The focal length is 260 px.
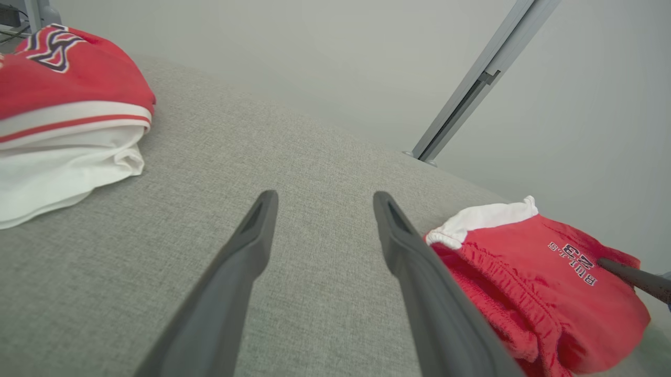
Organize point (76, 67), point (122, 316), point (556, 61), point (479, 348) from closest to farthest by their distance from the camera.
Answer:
point (479, 348)
point (122, 316)
point (76, 67)
point (556, 61)

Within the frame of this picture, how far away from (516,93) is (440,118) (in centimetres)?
17.6

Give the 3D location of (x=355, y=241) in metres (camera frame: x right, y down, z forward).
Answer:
(0.017, 0.049, 0.211)

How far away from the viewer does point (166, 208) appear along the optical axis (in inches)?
6.89

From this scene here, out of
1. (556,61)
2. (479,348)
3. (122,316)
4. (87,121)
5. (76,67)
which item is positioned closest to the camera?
(479,348)

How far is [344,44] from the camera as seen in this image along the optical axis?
1.855 feet

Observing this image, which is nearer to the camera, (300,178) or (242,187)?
(242,187)

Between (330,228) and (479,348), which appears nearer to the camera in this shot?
(479,348)

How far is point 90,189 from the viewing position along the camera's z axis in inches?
6.18

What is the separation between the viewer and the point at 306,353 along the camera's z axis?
0.143m

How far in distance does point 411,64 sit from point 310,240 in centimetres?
52.6

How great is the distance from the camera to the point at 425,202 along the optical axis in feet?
0.955

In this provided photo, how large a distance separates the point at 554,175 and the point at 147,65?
36.80 inches

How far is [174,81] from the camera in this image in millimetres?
301

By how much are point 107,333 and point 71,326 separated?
0.055 ft

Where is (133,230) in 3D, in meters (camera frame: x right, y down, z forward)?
(-0.126, 0.031, 0.157)

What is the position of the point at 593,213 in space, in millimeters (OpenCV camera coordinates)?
(787, 96, 754)

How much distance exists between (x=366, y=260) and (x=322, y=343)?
0.069 m

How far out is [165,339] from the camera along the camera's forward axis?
5.3 centimetres

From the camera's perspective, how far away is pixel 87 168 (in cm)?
16.1

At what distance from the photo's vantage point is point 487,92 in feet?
1.964

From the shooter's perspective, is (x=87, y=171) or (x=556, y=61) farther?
(x=556, y=61)

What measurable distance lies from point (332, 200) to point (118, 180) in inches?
6.42
